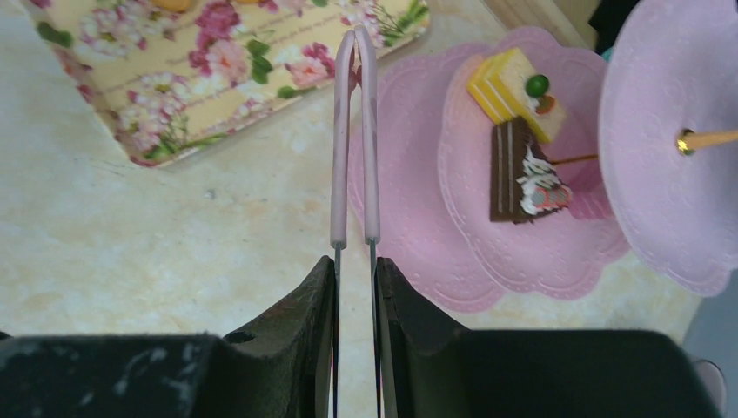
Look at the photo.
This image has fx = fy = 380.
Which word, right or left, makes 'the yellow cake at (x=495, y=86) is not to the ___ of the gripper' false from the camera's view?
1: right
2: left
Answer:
1
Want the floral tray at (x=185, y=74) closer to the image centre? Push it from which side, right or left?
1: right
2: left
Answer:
2
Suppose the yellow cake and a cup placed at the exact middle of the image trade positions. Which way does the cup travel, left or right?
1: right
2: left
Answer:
1
